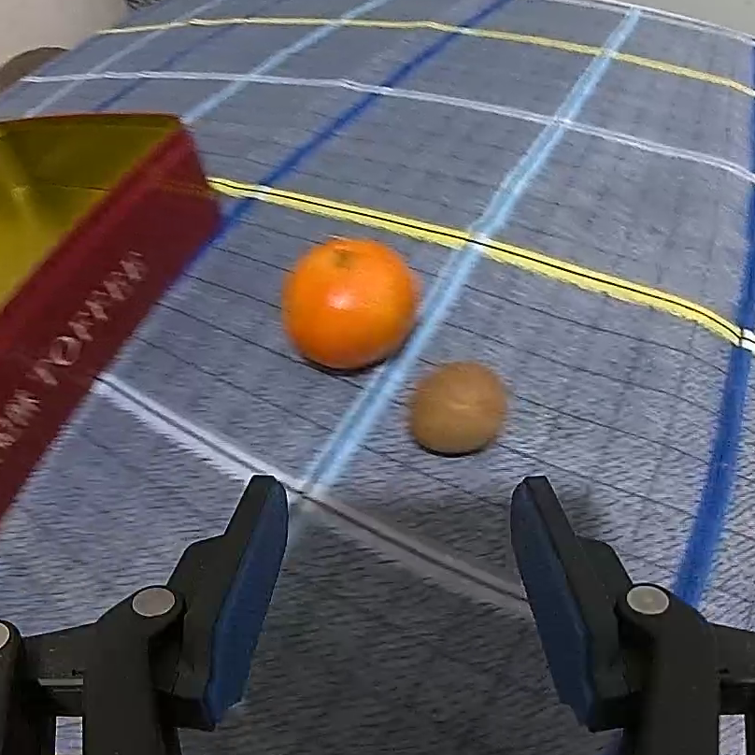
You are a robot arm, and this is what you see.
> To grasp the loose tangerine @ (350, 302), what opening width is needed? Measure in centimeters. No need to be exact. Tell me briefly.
The span of the loose tangerine @ (350, 302) from edge to edge is 4 cm.
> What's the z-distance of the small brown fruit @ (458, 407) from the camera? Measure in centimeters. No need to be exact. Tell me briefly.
The small brown fruit @ (458, 407) sits 14 cm from the camera.
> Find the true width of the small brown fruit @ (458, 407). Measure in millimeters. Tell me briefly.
The small brown fruit @ (458, 407) is approximately 26 mm in width.
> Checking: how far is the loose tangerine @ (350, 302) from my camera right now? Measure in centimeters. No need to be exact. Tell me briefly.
The camera sees the loose tangerine @ (350, 302) at a depth of 16 cm.
